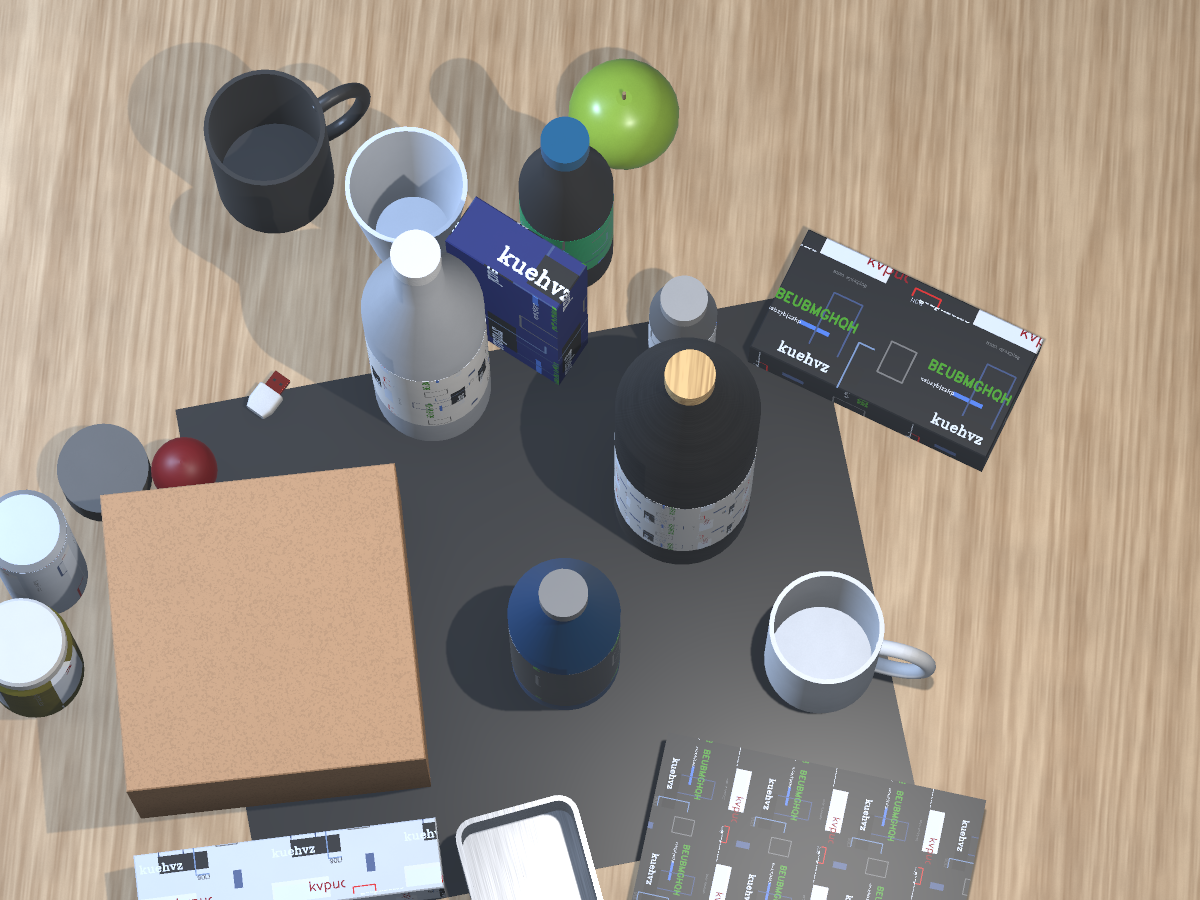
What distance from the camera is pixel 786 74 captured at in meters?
3.178

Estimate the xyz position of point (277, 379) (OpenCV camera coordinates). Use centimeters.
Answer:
(-21.0, -4.6, 311.9)

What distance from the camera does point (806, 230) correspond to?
3151mm

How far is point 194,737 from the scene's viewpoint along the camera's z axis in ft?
9.738

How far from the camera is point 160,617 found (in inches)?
117.58

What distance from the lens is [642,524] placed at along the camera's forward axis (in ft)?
9.919

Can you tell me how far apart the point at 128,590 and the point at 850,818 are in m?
0.477

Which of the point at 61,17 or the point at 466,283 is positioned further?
the point at 61,17

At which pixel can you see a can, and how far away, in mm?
[39, 551], 2961 mm

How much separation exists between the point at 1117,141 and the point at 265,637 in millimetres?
663

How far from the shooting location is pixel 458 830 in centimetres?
301.4

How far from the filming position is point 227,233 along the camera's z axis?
10.339ft

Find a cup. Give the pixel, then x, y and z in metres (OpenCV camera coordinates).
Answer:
(405, 186), at (-0.127, -0.172, 3.136)

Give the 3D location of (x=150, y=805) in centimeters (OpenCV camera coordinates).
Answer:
(-28.3, 22.4, 301.4)

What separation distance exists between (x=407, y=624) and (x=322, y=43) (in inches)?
17.02

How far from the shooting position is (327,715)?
297.1cm

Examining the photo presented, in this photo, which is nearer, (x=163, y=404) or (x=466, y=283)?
(x=466, y=283)

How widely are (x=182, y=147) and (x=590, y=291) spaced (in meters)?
0.287
